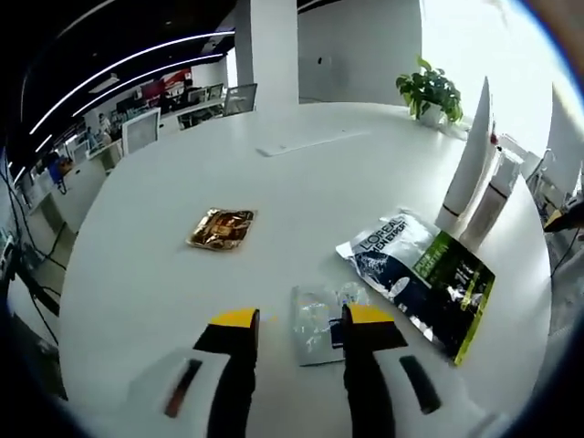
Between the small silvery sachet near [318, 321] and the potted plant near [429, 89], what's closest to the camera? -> the small silvery sachet
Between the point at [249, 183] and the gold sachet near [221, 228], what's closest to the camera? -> the gold sachet near [221, 228]
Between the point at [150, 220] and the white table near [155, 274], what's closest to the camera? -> the white table near [155, 274]
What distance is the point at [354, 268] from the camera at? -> about 15.6 cm
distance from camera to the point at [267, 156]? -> about 34.2 cm
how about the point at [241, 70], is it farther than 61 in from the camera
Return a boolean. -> true
